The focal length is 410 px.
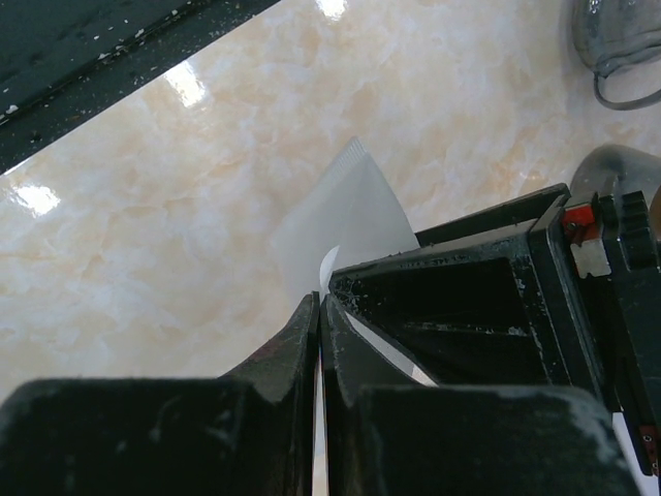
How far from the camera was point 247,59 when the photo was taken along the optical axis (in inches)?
9.81

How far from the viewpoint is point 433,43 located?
29.6 cm

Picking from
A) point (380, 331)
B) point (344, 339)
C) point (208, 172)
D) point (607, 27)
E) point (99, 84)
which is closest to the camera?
point (344, 339)

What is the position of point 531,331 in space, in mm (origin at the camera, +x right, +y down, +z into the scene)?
(55, 22, 111)

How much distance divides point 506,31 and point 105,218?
0.325 m

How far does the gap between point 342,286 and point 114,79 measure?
0.602 ft

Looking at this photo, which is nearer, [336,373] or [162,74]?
[336,373]

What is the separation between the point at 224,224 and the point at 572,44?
33.5 centimetres

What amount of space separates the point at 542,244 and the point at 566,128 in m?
0.348

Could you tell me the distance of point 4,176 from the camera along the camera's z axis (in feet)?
0.721

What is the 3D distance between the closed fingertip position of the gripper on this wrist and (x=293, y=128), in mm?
166

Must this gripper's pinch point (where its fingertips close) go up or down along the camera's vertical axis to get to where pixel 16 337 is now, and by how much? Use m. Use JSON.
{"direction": "down", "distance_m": 0.034}

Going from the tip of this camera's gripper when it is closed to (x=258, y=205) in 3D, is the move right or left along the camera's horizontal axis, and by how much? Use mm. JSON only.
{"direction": "left", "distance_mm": 47}

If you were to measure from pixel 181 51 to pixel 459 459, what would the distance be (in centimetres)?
26.3

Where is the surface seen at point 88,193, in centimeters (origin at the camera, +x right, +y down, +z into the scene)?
(-14.4, -3.4, 23.9)

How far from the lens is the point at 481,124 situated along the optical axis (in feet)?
1.113

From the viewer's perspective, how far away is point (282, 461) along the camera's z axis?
2.11 inches

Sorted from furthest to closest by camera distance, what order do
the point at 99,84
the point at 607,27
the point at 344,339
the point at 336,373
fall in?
the point at 607,27 > the point at 99,84 > the point at 344,339 > the point at 336,373

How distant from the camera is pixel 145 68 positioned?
231 mm

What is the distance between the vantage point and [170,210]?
0.262 m

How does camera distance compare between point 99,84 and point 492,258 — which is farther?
point 99,84

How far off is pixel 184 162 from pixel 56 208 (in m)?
0.078

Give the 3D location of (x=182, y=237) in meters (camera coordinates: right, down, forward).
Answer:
(-0.099, -0.010, 0.271)

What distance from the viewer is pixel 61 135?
0.226 metres

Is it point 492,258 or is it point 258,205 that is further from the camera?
point 258,205

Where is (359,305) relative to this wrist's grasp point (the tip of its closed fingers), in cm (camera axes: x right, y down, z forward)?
(1.5, 0.0, 0.3)

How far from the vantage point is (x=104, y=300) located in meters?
0.265
